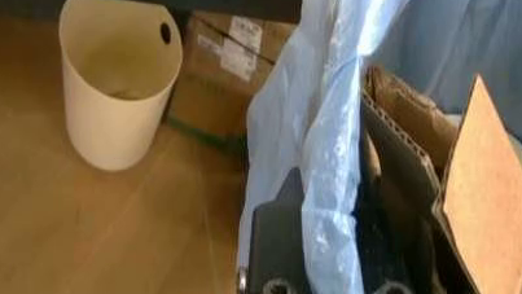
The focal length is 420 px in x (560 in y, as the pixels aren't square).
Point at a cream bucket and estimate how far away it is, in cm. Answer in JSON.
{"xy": [118, 75], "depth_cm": 97.4}
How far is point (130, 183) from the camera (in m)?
0.96
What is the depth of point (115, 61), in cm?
95.7
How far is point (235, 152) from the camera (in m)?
1.10
